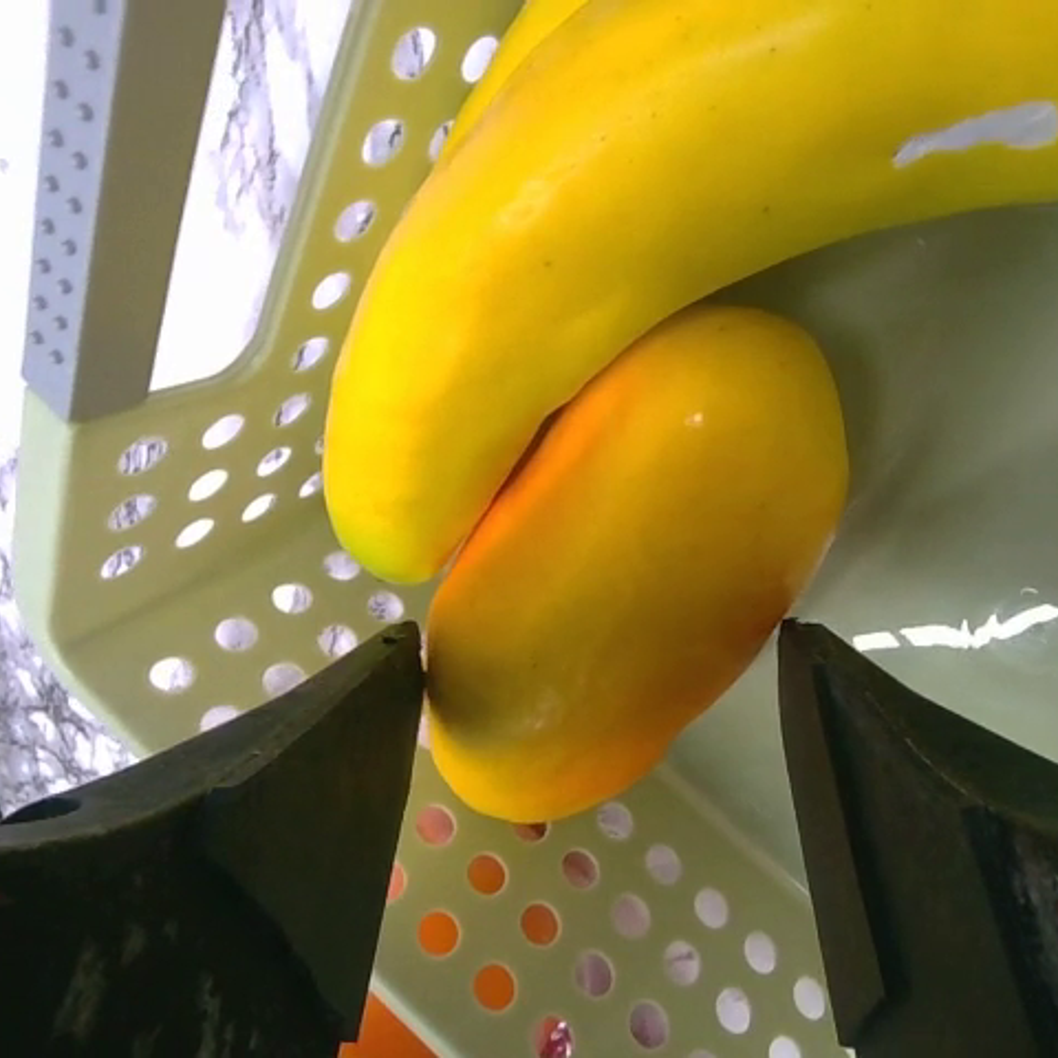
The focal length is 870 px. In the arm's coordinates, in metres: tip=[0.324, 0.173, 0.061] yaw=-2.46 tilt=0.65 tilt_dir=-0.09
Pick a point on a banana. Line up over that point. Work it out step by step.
Banana: at (684, 144)
Going straight down, the gripper lands at: (605, 648)
Gap right in the image: about 0.026 m
Gap up in the image: about 0.080 m
Image right, in the arm's axes = (cos(yaw), sin(yaw)) = (cos(-2.46), sin(-2.46)) = (-0.777, -0.630)
Image up, in the arm's axes = (-sin(yaw), cos(yaw)) = (0.630, -0.777)
Move = gap right * image right + gap up * image up = 0.026 * (-0.777, -0.630) + 0.080 * (0.630, -0.777) = (0.030, -0.079) m
Target = tip + move = (0.324, 0.173) + (0.030, -0.079) = (0.354, 0.094) m
Length of the move = sqrt(0.030^2 + (-0.079)^2) = 0.085 m
Lined up to begin with (within 0.02 m)? 0.085 >= 0.02, so no
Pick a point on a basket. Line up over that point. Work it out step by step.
Basket: at (188, 585)
Going straight down, the gripper lands at: (605, 648)
Gap right in the image: about -0.096 m
Gap up in the image: about -0.004 m
Image right, in the arm's axes = (cos(yaw), sin(yaw)) = (cos(-2.46), sin(-2.46)) = (-0.777, -0.630)
Image up, in the arm's axes = (-sin(yaw), cos(yaw)) = (0.630, -0.777)
Move = gap right * image right + gap up * image up = -0.096 * (-0.777, -0.630) + (-0.004) * (0.630, -0.777) = (0.072, 0.064) m
Target = tip + move = (0.324, 0.173) + (0.072, 0.064) = (0.396, 0.237) m
Length of the move = sqrt(0.072^2 + 0.064^2) = 0.096 m
Lined up to begin with (within 0.02 m)? 0.096 >= 0.02, so no
